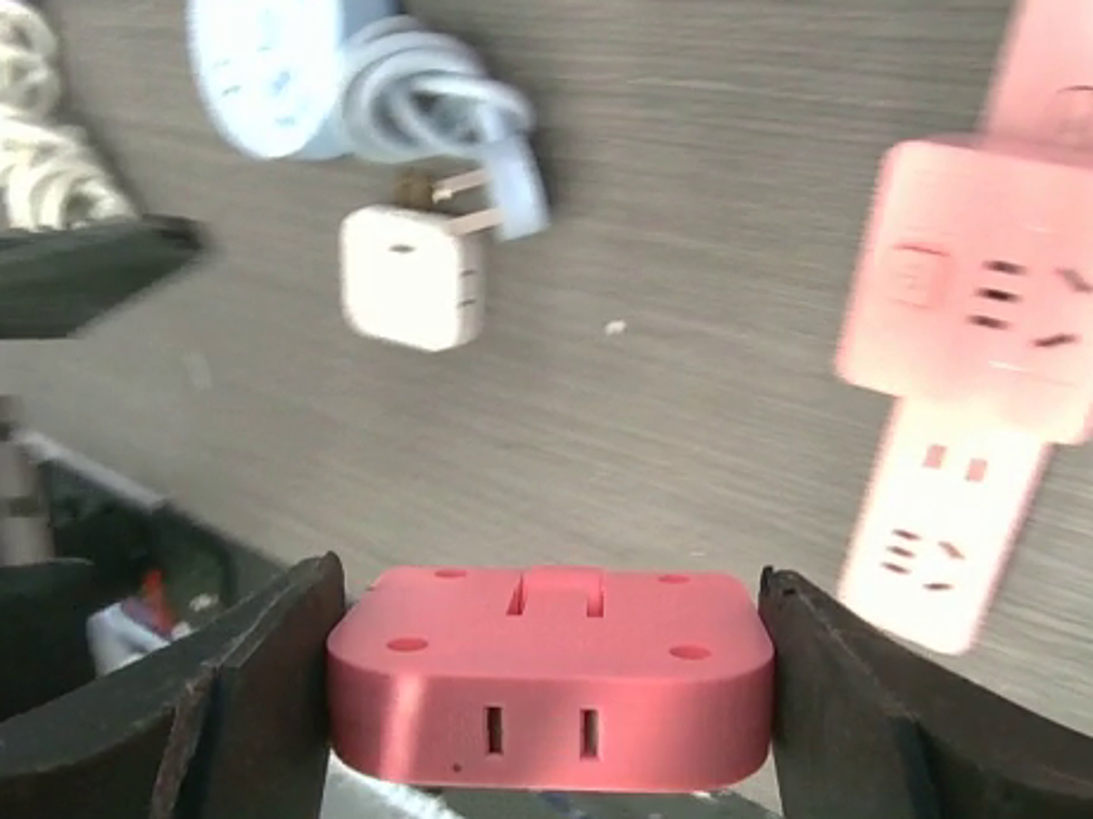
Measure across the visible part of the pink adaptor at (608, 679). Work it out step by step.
Real size ≈ 5.7 cm
Edges: (328, 672), (769, 684)
Size in the image = √((769 − 328)² + (684 − 672)²) = 441 px
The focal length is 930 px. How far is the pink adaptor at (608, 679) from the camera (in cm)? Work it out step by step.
Distance = focal length × real size ÷ size in the image = 930 × 5.7 ÷ 441 = 12.0 cm
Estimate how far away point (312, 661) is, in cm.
11.9
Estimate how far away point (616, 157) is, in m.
0.344
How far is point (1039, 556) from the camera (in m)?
0.304
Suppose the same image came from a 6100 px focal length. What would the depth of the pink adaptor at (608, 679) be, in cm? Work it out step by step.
Distance = focal length × real size ÷ size in the image = 6100 × 5.7 ÷ 441 = 78.8 cm
